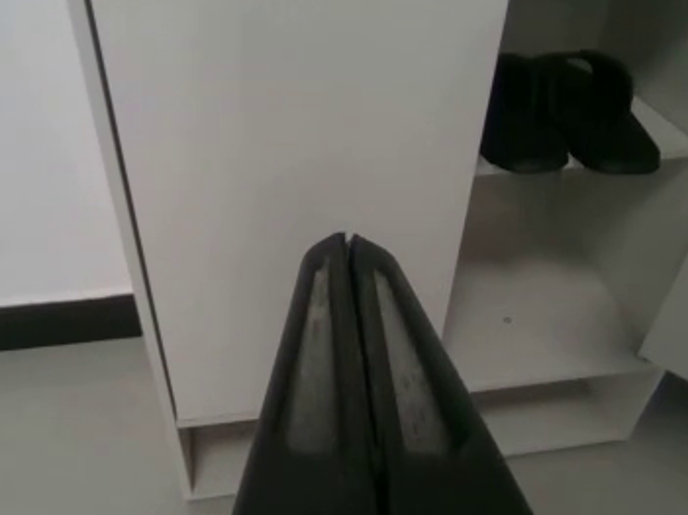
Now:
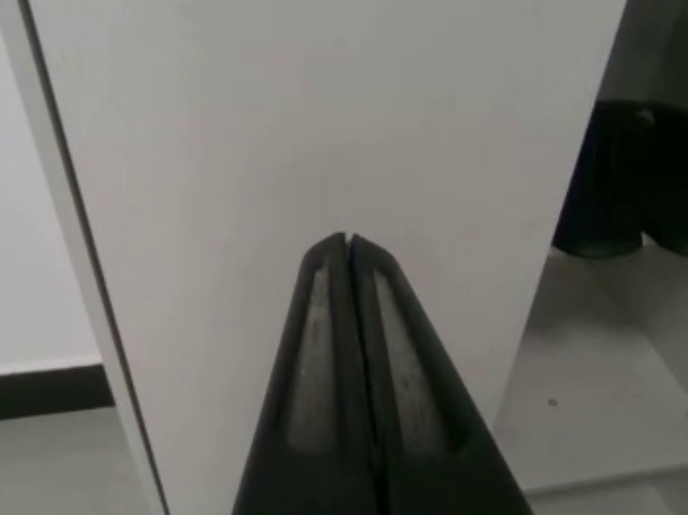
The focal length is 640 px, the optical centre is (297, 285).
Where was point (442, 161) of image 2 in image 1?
[384, 74]
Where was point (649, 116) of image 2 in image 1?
[583, 63]
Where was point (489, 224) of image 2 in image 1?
[426, 130]
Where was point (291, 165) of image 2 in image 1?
[265, 75]
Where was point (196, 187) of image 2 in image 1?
[192, 92]
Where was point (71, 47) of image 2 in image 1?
out of view
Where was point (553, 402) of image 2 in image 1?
[507, 321]
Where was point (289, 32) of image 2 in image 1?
out of view
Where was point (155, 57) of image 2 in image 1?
out of view
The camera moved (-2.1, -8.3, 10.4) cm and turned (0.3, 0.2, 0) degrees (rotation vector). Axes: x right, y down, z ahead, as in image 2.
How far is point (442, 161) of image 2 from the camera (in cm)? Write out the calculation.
In image 1: (384, 74)
Lens distortion: small
With the camera's turn undone = (384, 74) rotated by (-0.3, -0.2, 0) degrees = (382, 78)
Disparity in y = 78 − 161 = -83 px
Pixels from centre = 78 − 285 = -207 px
Depth = (focal length × move down − pixels from centre × move ahead) / disparity = (640 × (-8.3) − (-207) × 10.4) / (-83) = (-5312 − (-2152.8)) / (-83) = -3159.2 / (-83) = 38.1 cm
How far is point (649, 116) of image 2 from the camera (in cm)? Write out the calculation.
In image 1: (583, 63)
Lens distortion: small
With the camera's turn undone = (583, 63) rotated by (-0.3, -0.2, 0) degrees = (580, 67)
Disparity in x = 580 − 649 = -69 px
Pixels from centre = 580 − 297 = 283 px
Depth = (focal length × move right − pixels from centre × move ahead) / disparity = (640 × (-2.1) − 283 × 10.4) / (-69) = (-1344 − 2943.2) / (-69) = -4287.2 / (-69) = 62.1 cm
